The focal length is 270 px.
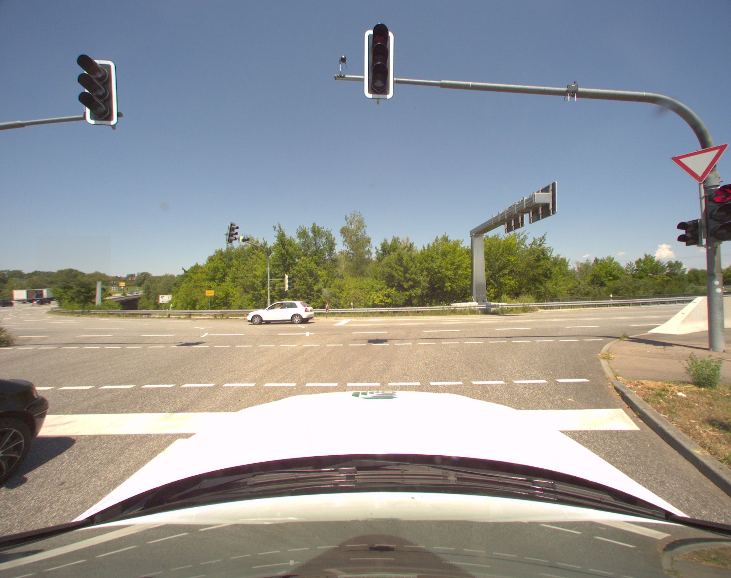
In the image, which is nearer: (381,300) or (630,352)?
(630,352)

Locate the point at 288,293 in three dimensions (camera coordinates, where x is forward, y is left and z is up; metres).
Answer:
(30.28, 9.05, -0.71)

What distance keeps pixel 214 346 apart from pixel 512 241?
101ft

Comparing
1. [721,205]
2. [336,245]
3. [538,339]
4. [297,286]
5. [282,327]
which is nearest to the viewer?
[721,205]

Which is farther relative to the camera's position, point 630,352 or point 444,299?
point 444,299

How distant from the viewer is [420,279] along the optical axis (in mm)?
26510

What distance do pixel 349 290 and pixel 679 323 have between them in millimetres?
24670

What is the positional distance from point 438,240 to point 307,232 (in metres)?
17.7

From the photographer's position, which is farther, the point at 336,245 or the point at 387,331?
the point at 336,245

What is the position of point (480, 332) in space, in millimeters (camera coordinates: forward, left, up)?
(10195, -4101, -1662)

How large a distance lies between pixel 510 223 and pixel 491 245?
32.5 feet

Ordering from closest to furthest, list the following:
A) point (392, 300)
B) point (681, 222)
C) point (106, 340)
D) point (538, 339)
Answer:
point (681, 222)
point (538, 339)
point (106, 340)
point (392, 300)

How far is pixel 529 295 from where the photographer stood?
102 feet

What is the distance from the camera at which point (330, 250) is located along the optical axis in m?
33.4

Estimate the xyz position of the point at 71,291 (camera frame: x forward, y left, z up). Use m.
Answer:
(41.66, 45.63, -0.58)

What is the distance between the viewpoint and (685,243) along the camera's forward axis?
6337 mm

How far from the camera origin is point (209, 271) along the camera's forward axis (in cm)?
4124

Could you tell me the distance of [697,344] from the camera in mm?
6557

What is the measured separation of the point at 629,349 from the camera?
6.46 meters

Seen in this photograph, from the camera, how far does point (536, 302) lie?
3102 cm

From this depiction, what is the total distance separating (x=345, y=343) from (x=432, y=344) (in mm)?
2681

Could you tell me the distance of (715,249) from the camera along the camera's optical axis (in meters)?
6.02

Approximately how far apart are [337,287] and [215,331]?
17.4 metres
